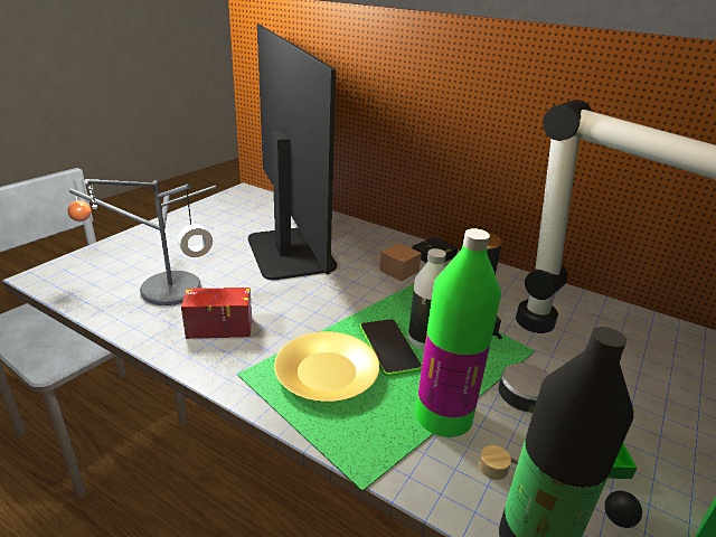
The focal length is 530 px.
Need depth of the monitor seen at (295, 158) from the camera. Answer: 105.0 cm
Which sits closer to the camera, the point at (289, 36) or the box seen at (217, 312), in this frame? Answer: The box seen at (217, 312)
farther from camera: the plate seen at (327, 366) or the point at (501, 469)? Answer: The plate seen at (327, 366)
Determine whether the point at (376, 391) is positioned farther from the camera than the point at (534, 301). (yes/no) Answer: No
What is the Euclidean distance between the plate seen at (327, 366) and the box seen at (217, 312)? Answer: 21.5 cm
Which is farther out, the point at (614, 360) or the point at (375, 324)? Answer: The point at (375, 324)
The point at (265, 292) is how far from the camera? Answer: 108.7 cm
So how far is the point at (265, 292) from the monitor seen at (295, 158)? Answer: 28.0 cm
